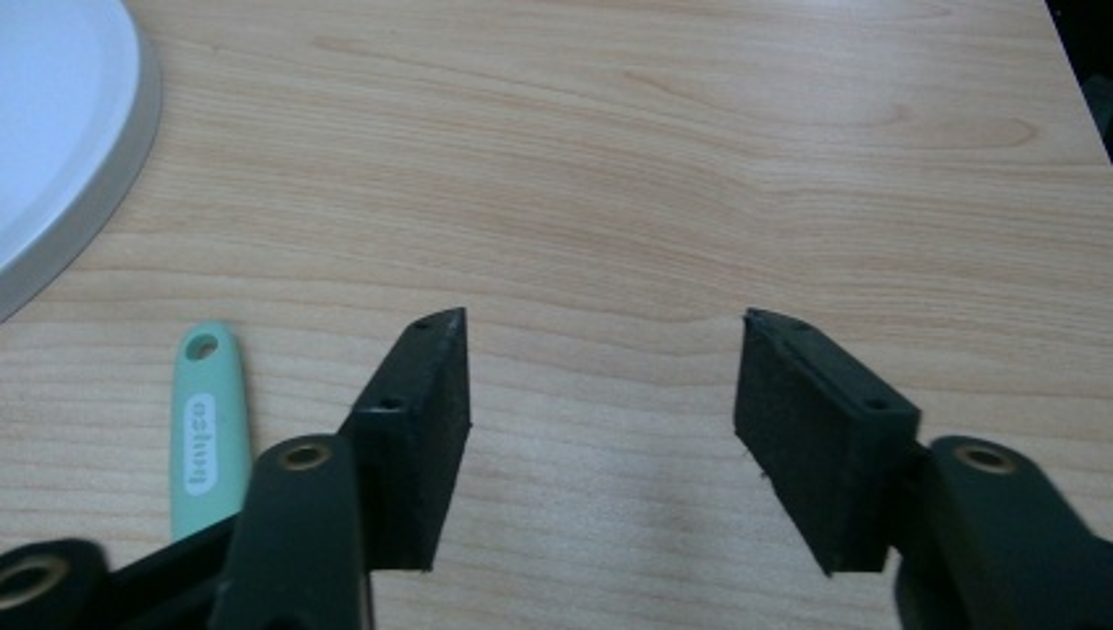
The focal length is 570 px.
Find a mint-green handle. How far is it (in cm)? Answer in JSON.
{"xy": [208, 426], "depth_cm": 13.4}
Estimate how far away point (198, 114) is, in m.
0.196
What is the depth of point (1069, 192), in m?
0.183
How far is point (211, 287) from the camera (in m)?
0.162
